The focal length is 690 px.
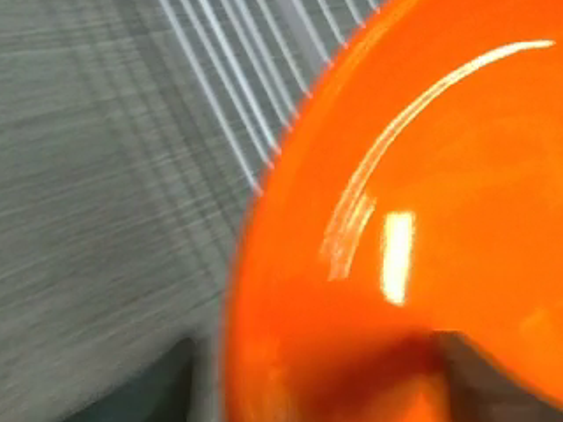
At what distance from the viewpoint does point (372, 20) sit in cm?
11.3

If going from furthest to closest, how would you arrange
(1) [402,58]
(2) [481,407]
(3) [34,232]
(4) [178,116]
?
1. (4) [178,116]
2. (3) [34,232]
3. (1) [402,58]
4. (2) [481,407]

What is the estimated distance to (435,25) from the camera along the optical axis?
0.405 feet

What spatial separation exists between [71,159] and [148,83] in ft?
0.233

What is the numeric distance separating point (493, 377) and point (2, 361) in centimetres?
23.6

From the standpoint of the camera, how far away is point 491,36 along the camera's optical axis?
136 millimetres

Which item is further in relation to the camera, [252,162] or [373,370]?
[252,162]

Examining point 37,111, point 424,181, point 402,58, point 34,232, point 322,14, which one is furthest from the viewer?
point 322,14

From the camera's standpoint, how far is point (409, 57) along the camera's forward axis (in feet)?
0.407

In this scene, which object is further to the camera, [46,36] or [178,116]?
[178,116]

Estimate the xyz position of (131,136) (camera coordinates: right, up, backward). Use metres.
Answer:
(-0.077, 0.038, -0.370)

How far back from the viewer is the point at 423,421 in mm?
152

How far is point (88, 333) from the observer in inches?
12.44

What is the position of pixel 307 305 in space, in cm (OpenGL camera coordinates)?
(0.5, -1.8, -12.8)

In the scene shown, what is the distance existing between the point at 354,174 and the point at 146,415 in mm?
60

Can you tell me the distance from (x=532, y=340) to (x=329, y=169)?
79 mm

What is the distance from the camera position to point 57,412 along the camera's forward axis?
0.966 ft

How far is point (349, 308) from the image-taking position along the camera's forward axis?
0.136 meters

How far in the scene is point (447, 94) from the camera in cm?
13.9

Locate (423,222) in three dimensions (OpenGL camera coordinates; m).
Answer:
(0.030, -0.002, -0.145)

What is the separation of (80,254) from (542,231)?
0.228 metres

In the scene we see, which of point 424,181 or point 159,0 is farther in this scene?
point 159,0

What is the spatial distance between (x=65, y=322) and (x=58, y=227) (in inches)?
1.76
